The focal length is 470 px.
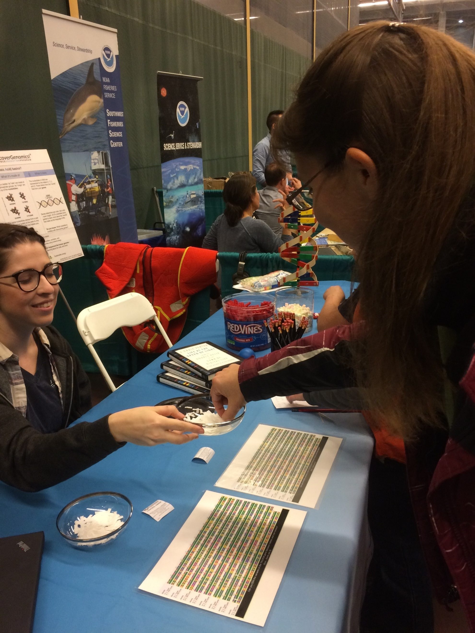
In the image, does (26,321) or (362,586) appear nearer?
(362,586)

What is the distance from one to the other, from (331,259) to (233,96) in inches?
199

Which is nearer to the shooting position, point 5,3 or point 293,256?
point 293,256

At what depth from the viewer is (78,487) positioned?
3.30 feet

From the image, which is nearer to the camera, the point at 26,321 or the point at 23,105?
the point at 26,321

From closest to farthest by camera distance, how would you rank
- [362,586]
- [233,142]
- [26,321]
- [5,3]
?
[362,586] < [26,321] < [5,3] < [233,142]

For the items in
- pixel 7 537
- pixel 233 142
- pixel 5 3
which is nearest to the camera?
pixel 7 537

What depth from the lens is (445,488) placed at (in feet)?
2.35

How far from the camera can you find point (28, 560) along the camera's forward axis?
792 mm

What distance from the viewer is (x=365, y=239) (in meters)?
0.69

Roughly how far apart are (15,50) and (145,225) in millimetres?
2242

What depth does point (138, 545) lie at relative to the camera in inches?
33.1

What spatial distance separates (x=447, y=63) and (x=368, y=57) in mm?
103

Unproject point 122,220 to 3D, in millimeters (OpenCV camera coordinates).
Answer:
(-908, -758, 3701)

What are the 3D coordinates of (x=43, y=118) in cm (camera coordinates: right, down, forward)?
(-149, -152, 358)

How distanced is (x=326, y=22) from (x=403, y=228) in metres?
12.5

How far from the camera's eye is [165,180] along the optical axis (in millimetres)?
4051

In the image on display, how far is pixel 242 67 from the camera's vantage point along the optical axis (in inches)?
268

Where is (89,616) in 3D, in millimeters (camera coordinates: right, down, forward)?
(-224, 453, 706)

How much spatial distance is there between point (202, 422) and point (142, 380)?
47 cm

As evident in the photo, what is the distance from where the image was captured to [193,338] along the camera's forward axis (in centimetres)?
184

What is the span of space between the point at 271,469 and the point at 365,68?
80cm

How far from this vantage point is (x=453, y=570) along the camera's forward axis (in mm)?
737
